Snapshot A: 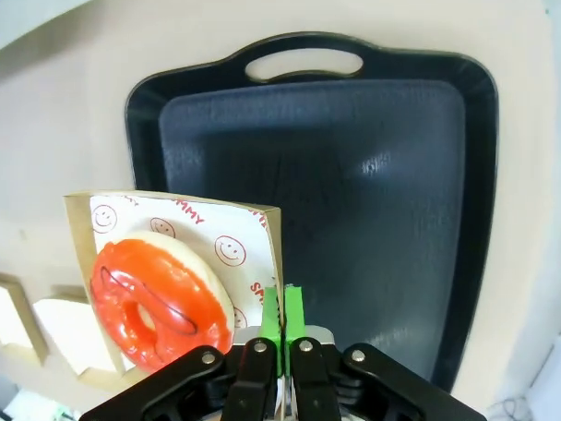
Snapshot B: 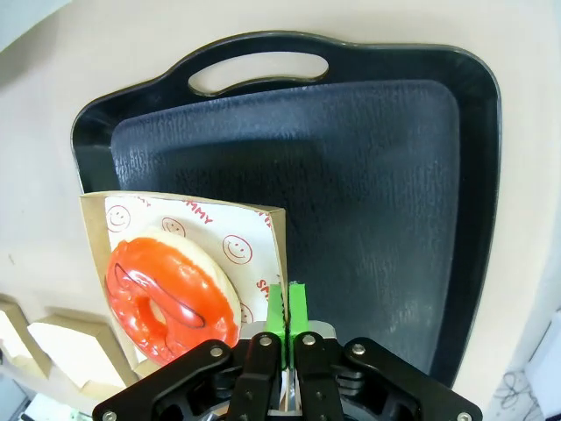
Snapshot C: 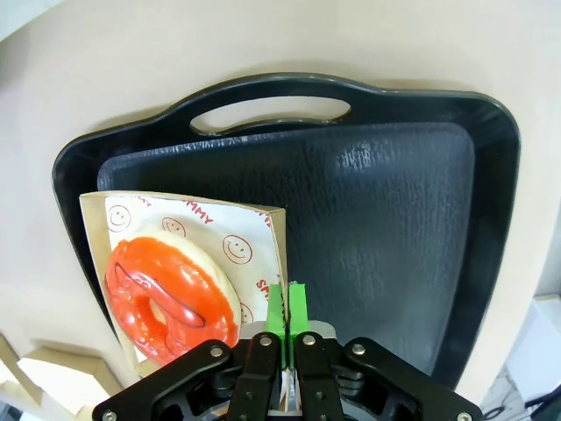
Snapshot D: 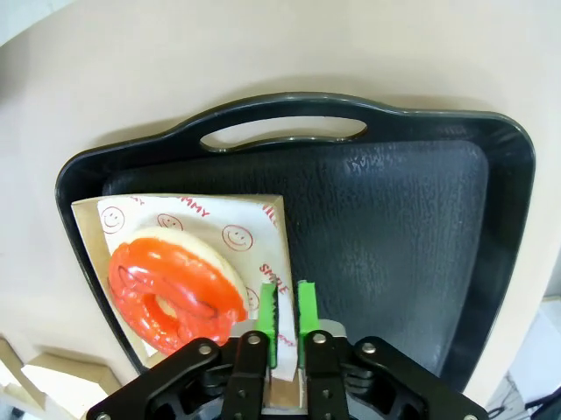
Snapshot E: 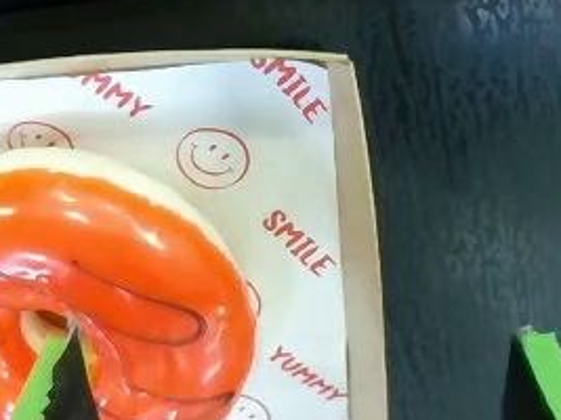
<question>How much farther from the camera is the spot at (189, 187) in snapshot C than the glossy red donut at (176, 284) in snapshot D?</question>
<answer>1.8 in</answer>
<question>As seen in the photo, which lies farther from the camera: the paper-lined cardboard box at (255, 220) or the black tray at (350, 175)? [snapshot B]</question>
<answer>the black tray</answer>
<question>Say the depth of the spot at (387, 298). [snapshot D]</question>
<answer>roughly 8.2 in</answer>
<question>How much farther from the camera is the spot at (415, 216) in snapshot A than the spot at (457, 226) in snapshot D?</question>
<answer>2.8 in</answer>
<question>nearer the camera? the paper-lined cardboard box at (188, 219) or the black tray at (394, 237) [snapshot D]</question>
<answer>the paper-lined cardboard box</answer>
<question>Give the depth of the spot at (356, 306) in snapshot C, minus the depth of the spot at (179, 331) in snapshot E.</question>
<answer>2.0 in</answer>
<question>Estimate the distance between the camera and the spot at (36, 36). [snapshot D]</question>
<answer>roughly 5.5 in</answer>
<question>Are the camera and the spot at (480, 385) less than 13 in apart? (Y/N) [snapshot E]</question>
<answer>Y</answer>
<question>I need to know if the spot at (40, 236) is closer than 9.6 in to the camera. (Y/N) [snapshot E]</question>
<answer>Y</answer>
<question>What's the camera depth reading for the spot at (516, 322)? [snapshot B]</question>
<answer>roughly 9.2 in</answer>
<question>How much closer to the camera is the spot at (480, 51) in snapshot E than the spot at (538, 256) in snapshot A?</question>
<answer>3.3 in</answer>
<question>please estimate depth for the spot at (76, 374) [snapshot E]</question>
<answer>roughly 5.2 in</answer>
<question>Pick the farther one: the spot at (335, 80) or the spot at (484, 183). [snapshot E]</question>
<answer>the spot at (484, 183)</answer>
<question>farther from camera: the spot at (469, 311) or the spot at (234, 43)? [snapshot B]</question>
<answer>the spot at (469, 311)</answer>
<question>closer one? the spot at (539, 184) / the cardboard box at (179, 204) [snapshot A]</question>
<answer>the cardboard box at (179, 204)</answer>
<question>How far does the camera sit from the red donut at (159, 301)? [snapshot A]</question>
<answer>roughly 5.5 in</answer>
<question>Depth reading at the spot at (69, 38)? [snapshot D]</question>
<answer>roughly 5.7 in</answer>
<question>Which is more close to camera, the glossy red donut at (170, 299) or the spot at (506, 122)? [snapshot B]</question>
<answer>the glossy red donut at (170, 299)</answer>
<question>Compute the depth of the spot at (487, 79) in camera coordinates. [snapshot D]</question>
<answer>roughly 5.8 in</answer>
